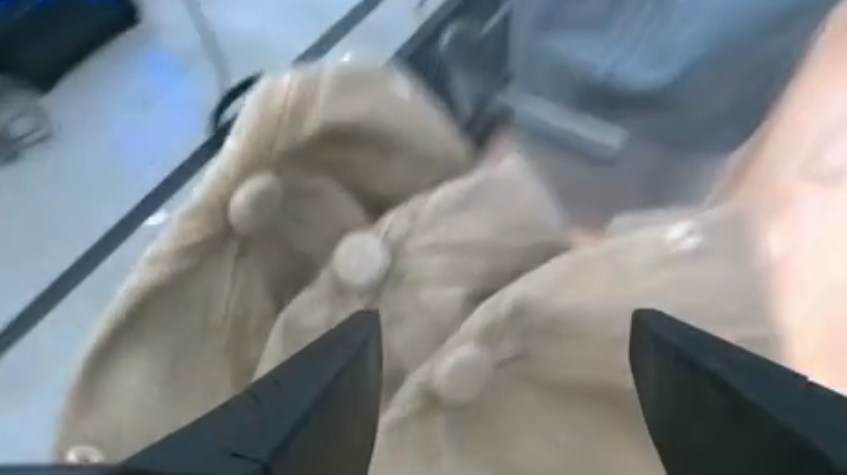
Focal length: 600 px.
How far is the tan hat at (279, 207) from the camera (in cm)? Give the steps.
Real span ≈ 13.6 cm
Edge pixels: (60, 424), (410, 80)
Span in the image = √((410 − 60)² + (424 − 80)²) = 491 px
Distance = focal length × real span ÷ span in the image = 600 × 13.6 ÷ 491 = 16.6 cm
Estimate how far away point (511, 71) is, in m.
0.330
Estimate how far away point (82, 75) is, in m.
1.973
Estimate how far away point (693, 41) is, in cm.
26.5
